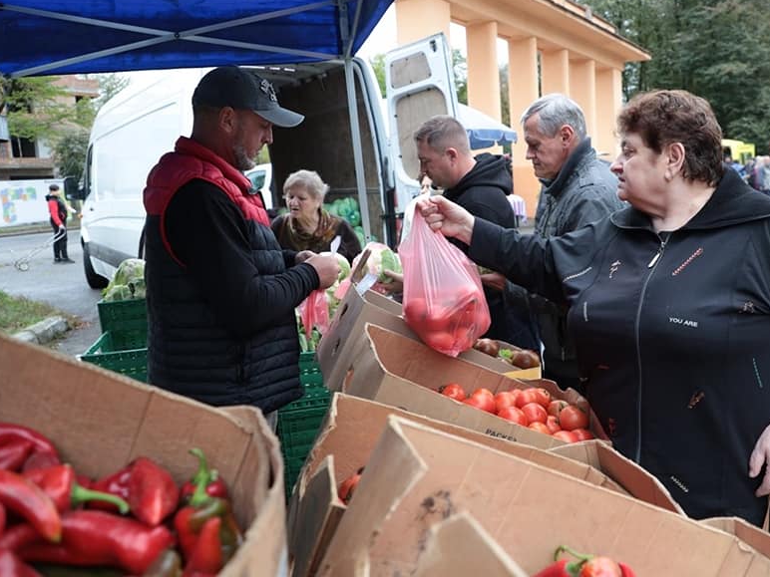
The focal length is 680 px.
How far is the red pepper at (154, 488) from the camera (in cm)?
104.5
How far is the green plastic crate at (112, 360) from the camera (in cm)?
323.8
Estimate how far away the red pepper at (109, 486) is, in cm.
106.5
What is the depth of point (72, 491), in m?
1.010
